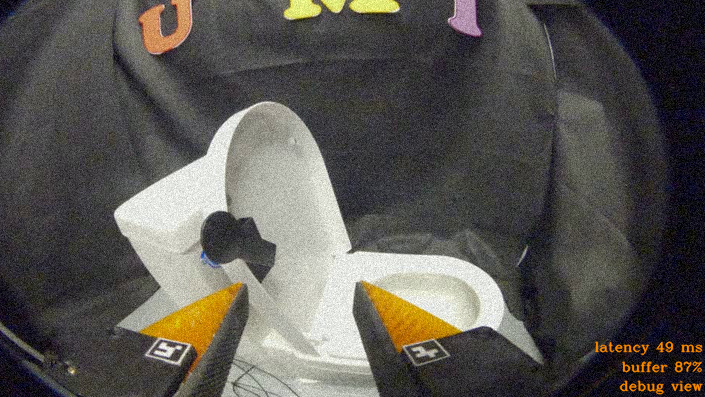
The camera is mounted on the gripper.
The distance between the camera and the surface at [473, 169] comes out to 0.96 m.
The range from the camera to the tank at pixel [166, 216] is 0.19 m.
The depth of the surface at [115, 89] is 0.61 m.
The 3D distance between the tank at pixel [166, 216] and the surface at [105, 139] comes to 1.06 m.
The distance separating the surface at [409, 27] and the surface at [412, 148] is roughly 0.54 m.
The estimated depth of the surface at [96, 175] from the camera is 0.62 m.
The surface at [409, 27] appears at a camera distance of 0.63 m.
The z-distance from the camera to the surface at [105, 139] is 0.63 m.
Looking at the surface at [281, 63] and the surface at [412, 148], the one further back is the surface at [412, 148].
